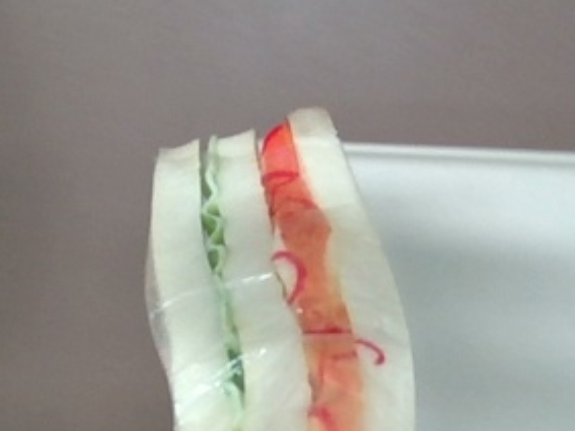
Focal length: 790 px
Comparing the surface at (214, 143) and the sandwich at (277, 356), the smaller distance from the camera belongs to the sandwich at (277, 356).
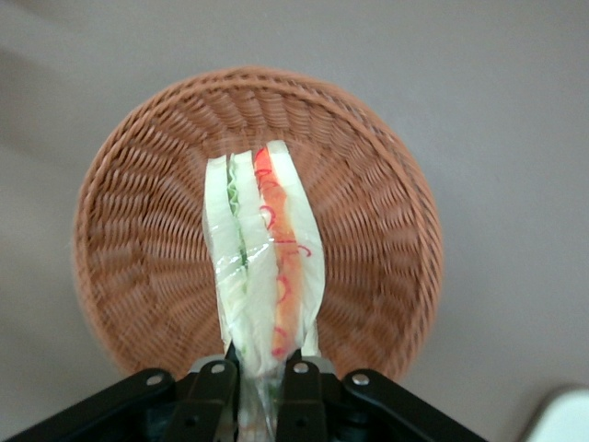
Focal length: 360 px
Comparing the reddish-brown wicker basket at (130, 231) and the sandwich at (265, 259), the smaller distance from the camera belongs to the sandwich.
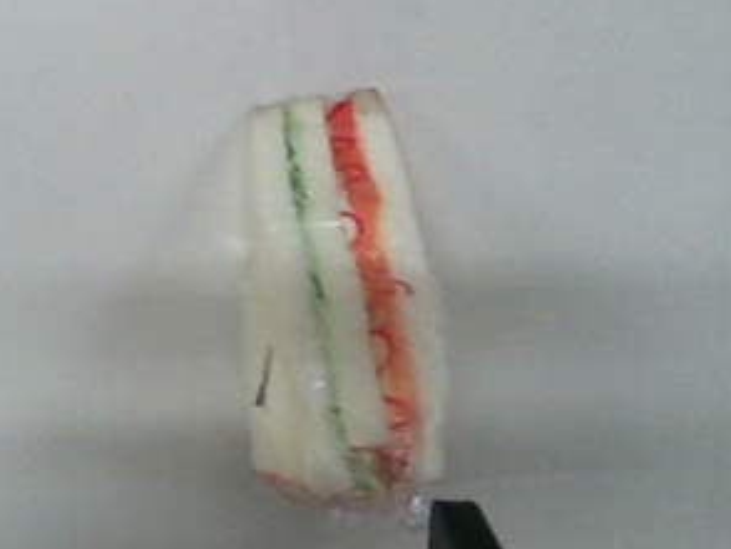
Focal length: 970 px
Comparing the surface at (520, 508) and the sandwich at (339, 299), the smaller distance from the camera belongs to the sandwich at (339, 299).
